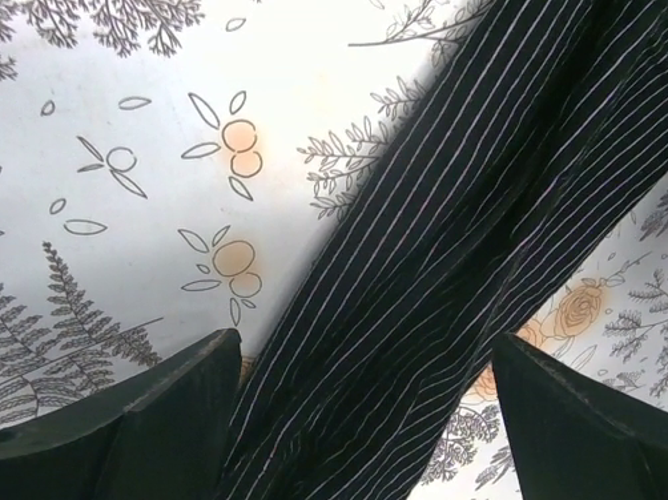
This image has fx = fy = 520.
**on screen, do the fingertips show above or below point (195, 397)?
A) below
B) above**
B) above

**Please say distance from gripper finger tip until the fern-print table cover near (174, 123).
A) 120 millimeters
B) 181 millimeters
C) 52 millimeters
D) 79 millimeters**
D) 79 millimeters

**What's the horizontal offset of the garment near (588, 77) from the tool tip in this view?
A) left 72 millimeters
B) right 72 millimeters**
B) right 72 millimeters

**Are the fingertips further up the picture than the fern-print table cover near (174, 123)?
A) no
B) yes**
A) no

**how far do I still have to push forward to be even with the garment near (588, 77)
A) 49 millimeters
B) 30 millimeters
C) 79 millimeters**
C) 79 millimeters

